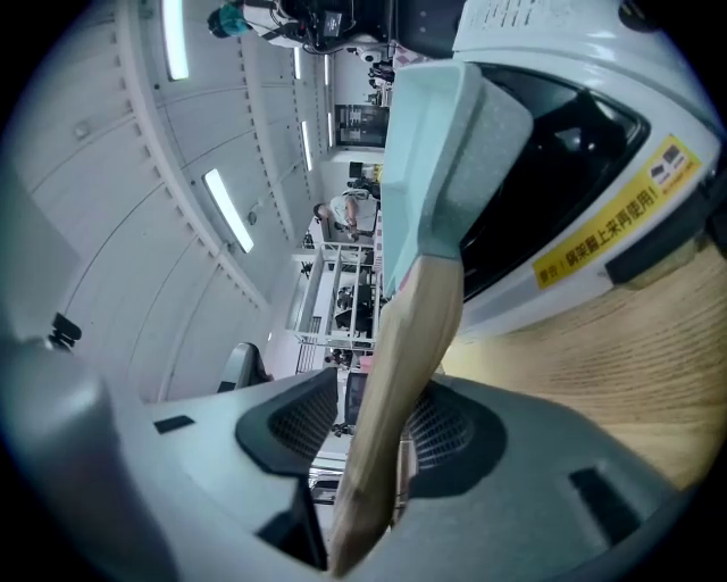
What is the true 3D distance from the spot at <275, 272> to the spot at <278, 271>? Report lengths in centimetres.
Around 14 centimetres.
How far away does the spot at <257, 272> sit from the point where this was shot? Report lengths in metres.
Around 2.99 metres.
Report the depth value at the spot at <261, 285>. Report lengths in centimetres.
Around 319 centimetres.
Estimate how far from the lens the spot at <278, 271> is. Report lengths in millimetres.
Around 3849 millimetres.
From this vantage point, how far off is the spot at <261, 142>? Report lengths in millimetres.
Around 2226 millimetres.
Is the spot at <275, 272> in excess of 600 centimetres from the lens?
No.
